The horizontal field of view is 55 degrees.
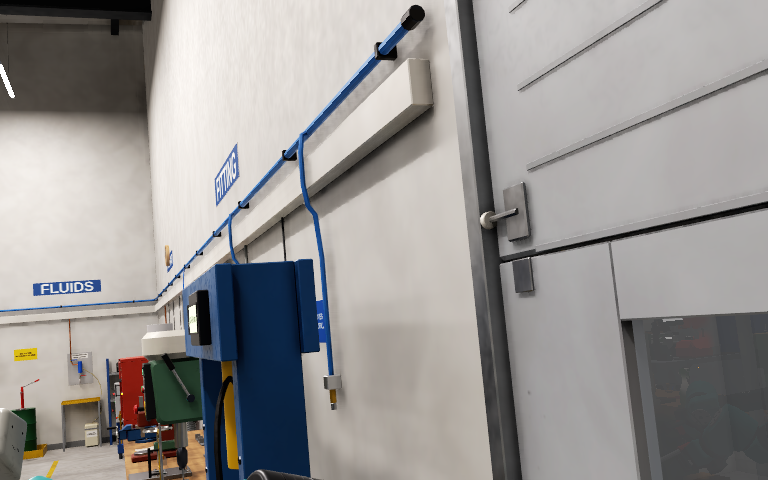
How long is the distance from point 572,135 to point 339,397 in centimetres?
177.6

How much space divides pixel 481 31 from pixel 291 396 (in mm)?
957

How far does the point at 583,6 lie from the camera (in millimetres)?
1129

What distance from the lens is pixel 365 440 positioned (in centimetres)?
244.8

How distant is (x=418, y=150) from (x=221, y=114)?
11.370 feet

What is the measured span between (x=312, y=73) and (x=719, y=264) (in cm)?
218.1

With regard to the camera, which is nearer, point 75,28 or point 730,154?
point 730,154

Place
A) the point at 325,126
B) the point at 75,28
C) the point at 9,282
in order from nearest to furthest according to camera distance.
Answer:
the point at 325,126, the point at 9,282, the point at 75,28

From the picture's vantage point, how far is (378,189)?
87.40 inches

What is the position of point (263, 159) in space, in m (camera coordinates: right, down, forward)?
(-0.628, -0.420, 3.816)

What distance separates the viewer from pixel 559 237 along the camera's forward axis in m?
1.217

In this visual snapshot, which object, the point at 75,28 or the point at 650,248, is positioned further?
the point at 75,28

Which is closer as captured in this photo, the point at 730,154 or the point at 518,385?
the point at 730,154

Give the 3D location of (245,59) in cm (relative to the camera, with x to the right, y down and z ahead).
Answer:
(-78.7, -102.6, 416.1)

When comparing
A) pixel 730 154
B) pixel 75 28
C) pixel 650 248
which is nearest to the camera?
pixel 730 154

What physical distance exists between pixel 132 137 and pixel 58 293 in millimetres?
3122

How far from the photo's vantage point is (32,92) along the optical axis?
43.033 feet

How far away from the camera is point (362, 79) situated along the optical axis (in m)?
2.203

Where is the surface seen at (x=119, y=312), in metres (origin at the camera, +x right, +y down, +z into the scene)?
(-4.722, 1.294, 13.069)

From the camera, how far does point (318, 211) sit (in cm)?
286.5

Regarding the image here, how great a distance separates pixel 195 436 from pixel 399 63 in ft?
14.510

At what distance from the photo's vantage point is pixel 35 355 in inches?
494.78

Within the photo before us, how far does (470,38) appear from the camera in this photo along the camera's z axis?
4.804 feet
